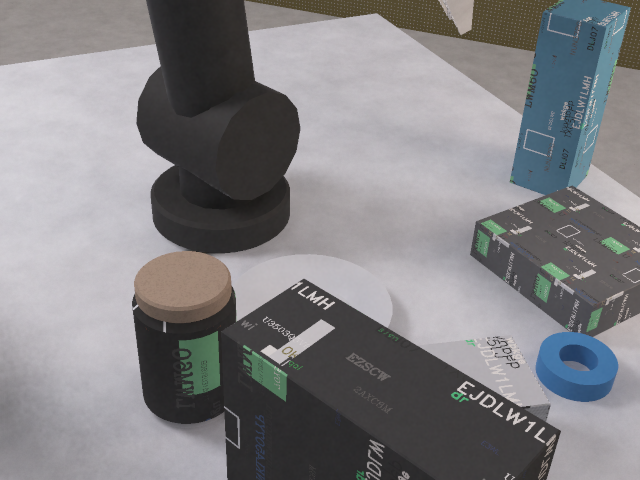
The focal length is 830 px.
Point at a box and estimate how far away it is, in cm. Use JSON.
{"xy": [567, 93], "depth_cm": 86.3}
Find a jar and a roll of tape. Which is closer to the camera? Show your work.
Jar: pixel (183, 334), depth: about 58.2 cm
Roll of tape: pixel (572, 378), depth: about 67.1 cm
Depths: 58.2 < 67.1
Closer to the camera: jar
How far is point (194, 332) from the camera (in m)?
0.584
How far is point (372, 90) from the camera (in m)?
1.142
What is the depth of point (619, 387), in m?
0.692
